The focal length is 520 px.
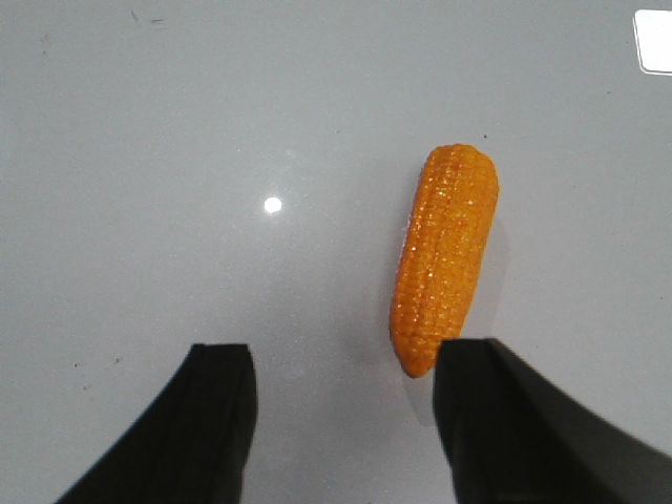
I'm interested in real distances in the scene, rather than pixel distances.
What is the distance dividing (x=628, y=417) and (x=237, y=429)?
9.60 inches

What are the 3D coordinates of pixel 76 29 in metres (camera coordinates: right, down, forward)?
(-0.207, -0.169, 0.420)

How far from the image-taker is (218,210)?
33.5 cm

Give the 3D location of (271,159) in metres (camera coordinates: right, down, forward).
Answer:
(-0.042, -0.055, 0.351)

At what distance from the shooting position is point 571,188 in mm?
326

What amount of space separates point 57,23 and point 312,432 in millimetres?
382

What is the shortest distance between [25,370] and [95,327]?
4.3 cm

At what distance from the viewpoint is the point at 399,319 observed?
26.0 centimetres

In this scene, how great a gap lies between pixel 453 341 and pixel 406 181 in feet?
0.774

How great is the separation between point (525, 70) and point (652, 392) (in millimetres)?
225

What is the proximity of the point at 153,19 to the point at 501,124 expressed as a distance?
28.5 centimetres

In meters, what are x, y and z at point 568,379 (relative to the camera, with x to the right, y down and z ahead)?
(0.124, 0.073, 0.274)

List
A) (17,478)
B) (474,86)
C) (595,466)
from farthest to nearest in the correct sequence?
1. (474,86)
2. (17,478)
3. (595,466)

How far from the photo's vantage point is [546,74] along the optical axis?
36.9 cm

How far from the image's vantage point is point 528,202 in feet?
1.061

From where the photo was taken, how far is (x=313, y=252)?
1.042ft

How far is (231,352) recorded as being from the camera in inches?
4.19

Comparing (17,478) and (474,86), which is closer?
(17,478)

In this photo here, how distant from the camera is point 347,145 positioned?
0.352m

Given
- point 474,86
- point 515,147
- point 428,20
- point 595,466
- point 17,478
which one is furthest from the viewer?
point 428,20

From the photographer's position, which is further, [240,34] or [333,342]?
[240,34]

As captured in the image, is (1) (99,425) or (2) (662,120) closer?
(1) (99,425)

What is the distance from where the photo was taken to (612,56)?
1.220 feet
